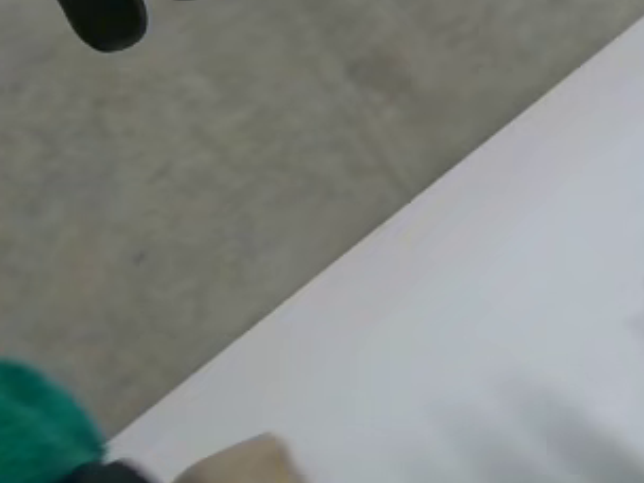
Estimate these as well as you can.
Comparing pixel (246, 367) and pixel (452, 356), the more distant object is pixel (246, 367).
The distance from the camera to pixel (263, 134) is 67 centimeters.
The distance separating pixel (501, 204) and pixel (257, 409) is roughly 20 centimeters.
Between pixel (361, 90) and pixel (501, 204), the one more in the foreground is pixel (501, 204).
